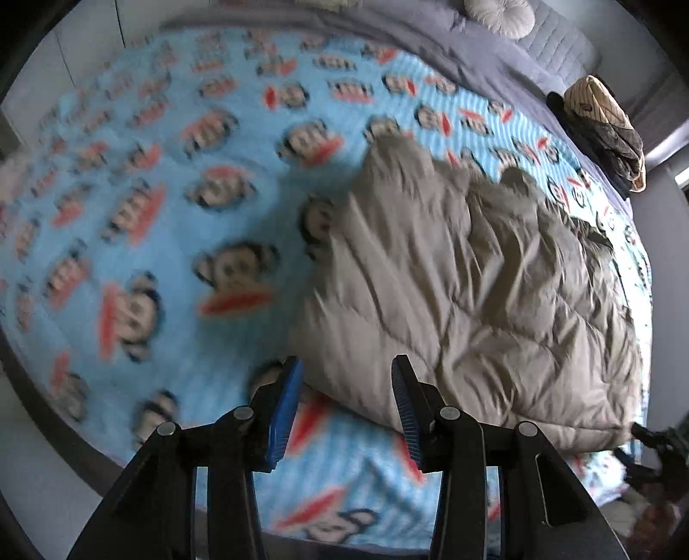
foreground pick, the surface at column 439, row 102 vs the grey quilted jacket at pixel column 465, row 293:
grey quilted jacket at pixel column 465, row 293
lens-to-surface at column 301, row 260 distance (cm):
23.8
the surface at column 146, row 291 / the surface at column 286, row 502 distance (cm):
21.7
